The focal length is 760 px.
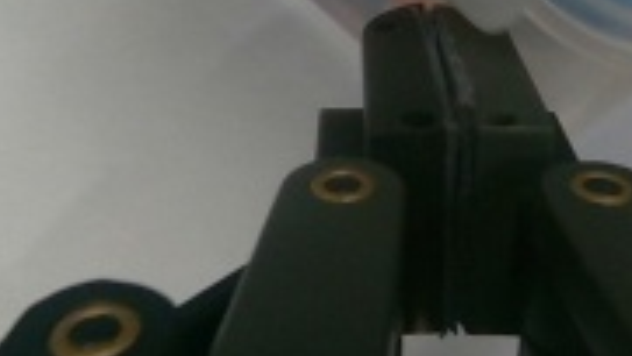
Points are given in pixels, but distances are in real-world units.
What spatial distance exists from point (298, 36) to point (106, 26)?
1.41 inches

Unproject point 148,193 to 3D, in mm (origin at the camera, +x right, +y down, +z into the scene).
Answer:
(-29, 2, 134)

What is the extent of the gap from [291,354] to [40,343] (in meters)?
0.020

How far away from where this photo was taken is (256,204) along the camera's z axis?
0.442 ft

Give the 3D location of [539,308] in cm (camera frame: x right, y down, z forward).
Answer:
(2.4, 1.4, 8.1)

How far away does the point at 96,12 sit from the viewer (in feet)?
0.470

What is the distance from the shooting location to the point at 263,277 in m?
0.067

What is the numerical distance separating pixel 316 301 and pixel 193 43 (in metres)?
0.089

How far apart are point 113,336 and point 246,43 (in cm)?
8.8

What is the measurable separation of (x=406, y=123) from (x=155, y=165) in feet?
0.200

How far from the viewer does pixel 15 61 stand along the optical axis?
0.140 meters

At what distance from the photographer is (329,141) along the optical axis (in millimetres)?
95

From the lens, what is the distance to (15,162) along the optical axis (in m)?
0.135

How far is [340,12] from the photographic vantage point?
0.143 meters

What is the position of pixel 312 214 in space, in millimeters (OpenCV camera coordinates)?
(0, 3, 75)

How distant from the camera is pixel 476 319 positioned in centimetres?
8.7

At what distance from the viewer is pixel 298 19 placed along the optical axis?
146 millimetres

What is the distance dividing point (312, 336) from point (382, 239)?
0.047ft
